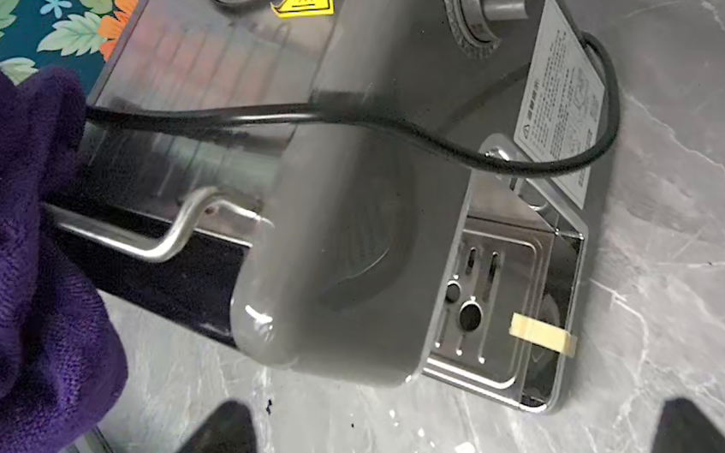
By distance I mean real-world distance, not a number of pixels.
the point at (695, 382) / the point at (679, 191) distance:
11.2 cm
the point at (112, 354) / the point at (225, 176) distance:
8.2 cm
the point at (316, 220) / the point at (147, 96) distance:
11.4 cm
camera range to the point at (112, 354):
24.2 cm
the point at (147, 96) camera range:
25.3 cm
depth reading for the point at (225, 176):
20.8 cm
